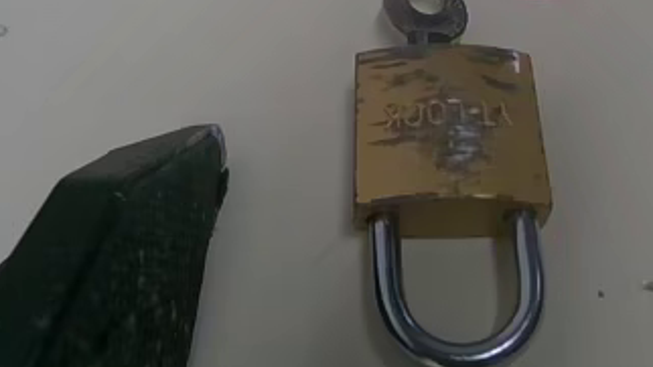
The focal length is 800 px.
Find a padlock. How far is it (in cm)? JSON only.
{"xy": [453, 165], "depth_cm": 9.7}
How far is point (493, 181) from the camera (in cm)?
9.6
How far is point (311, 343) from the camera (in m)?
0.093
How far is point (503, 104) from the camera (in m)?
0.103
